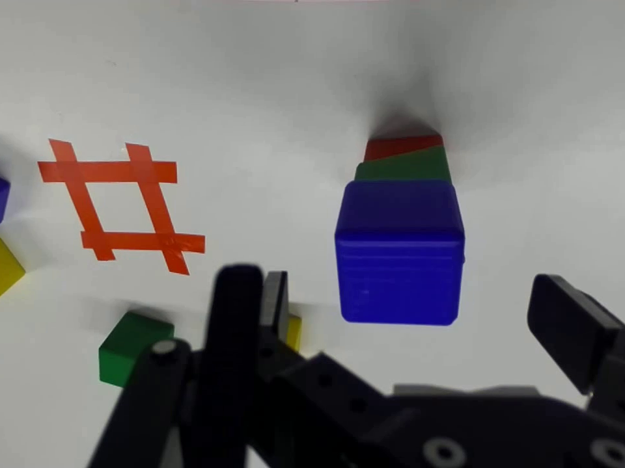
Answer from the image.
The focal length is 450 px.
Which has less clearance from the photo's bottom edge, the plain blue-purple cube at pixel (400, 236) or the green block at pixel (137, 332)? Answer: the green block
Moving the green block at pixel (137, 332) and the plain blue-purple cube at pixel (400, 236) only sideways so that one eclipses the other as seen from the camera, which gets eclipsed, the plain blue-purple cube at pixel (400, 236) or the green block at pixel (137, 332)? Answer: the green block
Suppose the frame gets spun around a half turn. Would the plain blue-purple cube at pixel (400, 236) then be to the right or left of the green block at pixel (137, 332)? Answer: left
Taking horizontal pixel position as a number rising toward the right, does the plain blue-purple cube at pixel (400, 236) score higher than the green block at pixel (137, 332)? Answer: yes
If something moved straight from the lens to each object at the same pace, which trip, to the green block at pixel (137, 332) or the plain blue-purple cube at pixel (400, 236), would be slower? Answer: the green block
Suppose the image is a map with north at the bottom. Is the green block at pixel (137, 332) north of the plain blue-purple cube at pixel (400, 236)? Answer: yes
